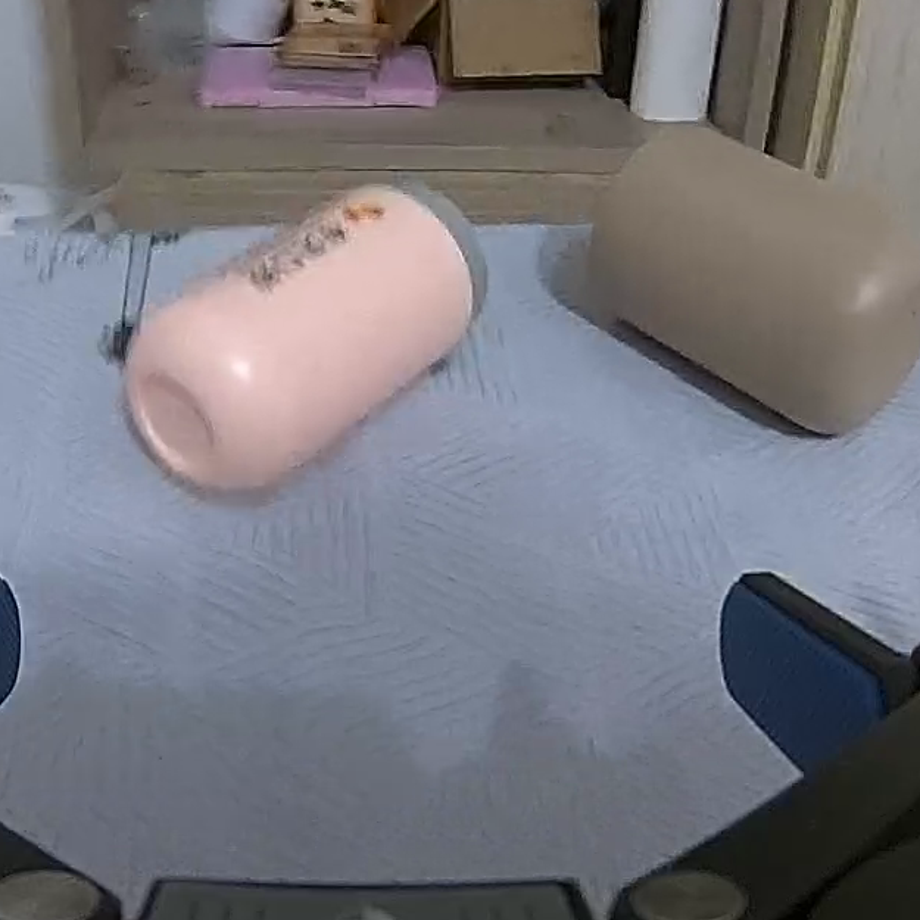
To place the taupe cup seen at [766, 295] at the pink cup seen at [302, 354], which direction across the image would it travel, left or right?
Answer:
left
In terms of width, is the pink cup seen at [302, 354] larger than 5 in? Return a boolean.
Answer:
false
